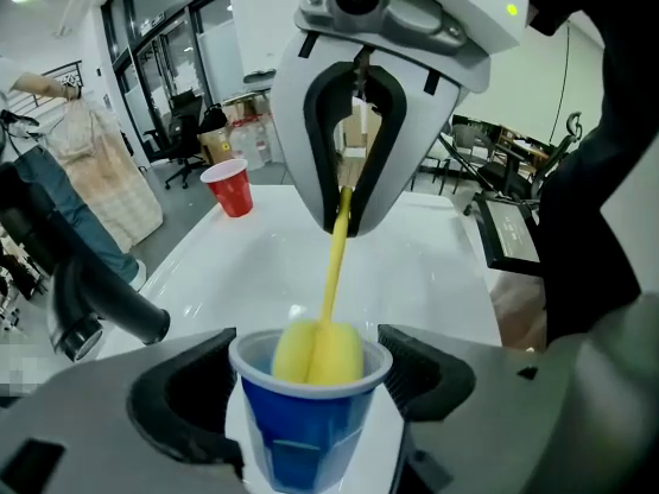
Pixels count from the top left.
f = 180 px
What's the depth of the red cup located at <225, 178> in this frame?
239 mm

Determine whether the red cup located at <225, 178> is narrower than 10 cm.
Yes

